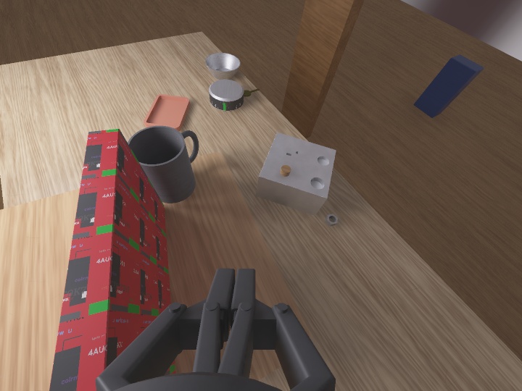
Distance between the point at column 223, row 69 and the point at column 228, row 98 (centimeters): 18.1
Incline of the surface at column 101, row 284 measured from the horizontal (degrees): 0
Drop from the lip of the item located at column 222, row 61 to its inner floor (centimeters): 3.2
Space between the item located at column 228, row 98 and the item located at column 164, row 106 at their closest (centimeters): 4.9
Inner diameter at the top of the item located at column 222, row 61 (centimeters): 9.0
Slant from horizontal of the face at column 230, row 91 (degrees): 0
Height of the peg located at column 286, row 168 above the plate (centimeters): 1.1
